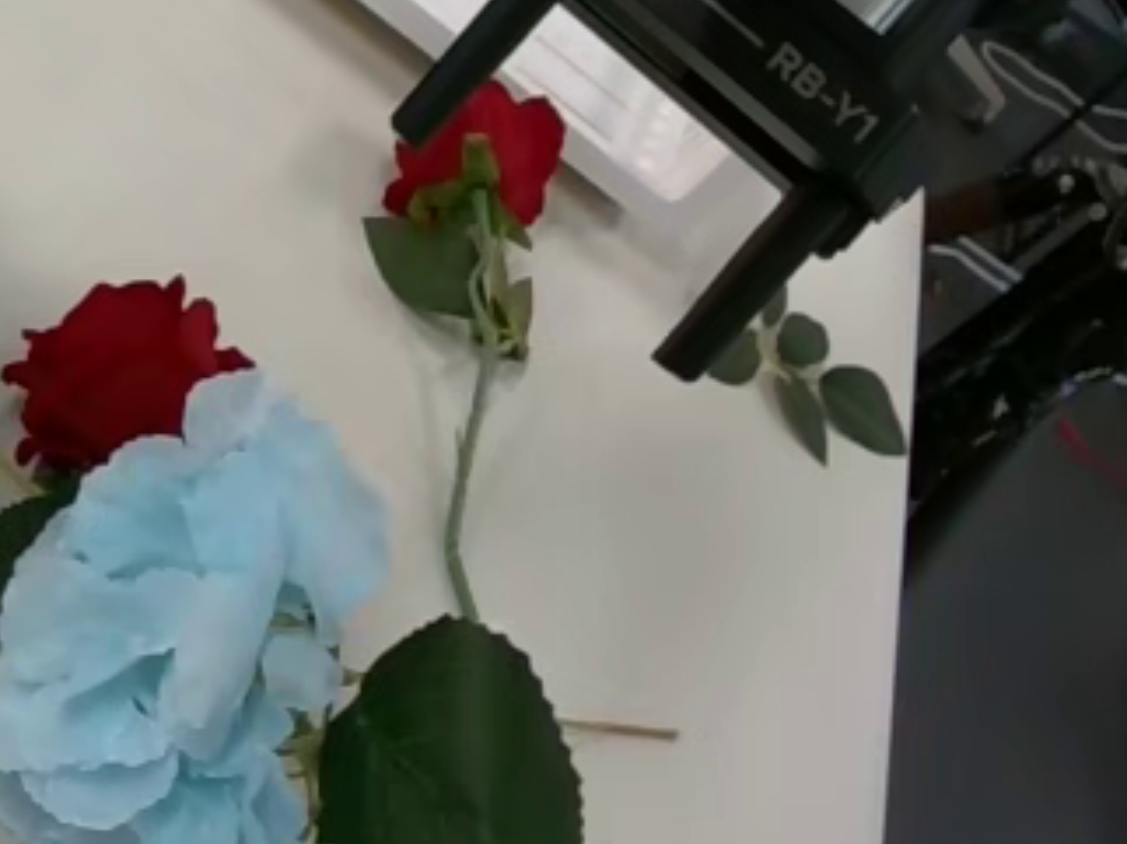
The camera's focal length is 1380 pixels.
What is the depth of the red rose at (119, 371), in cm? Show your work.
True size ≈ 7.2 cm
Endpoints: (26, 429), (214, 313)
Apparent size = √((214 − 26)² + (429 − 313)²) = 221 px
Depth = focal length × true size / apparent size = 1380 × 7.2 / 221 = 45.0 cm
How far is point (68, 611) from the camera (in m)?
0.368
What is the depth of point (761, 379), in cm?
75.3
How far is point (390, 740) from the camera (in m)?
0.380
